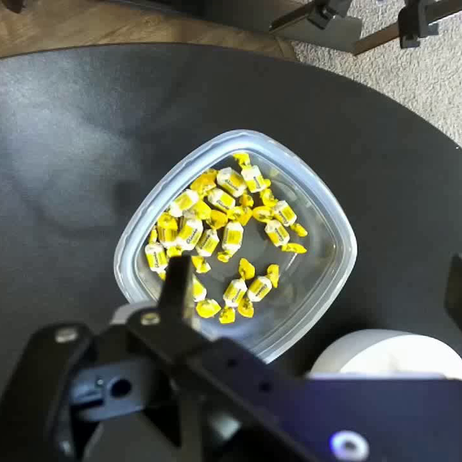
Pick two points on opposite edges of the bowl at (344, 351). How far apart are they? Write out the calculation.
True size ≈ 12.3 cm
Edge pixels: (321, 353), (460, 355)
Size in pixels = √((460 - 321)² + (355 - 353)²) = 139 px
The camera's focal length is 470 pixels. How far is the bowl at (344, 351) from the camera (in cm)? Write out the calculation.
Depth = focal length × true size / size in pixels = 470 × 12.3 / 139 = 41.6 cm
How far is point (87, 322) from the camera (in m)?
0.42
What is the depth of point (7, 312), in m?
0.41
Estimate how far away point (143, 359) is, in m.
0.11
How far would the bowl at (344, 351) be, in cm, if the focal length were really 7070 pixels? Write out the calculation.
Depth = focal length × true size / size in pixels = 7070 × 12.3 / 139 = 625.6 cm
